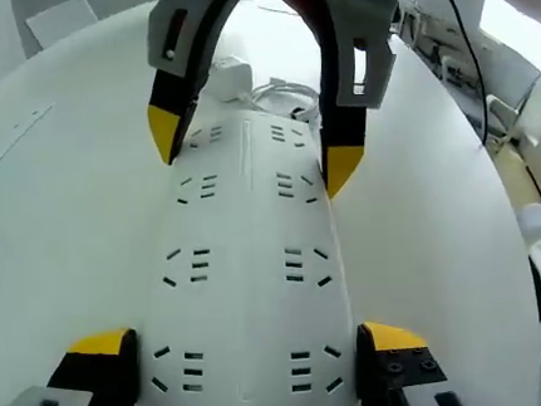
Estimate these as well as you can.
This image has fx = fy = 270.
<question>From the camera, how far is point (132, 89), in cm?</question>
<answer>27.1 cm</answer>
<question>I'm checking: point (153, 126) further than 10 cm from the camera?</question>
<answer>Yes</answer>
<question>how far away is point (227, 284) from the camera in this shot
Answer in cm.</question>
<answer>9.8 cm</answer>
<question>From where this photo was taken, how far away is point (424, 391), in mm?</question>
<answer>55 mm</answer>
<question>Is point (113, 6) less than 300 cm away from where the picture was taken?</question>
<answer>Yes</answer>
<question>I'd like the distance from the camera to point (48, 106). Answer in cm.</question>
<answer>26.0 cm</answer>
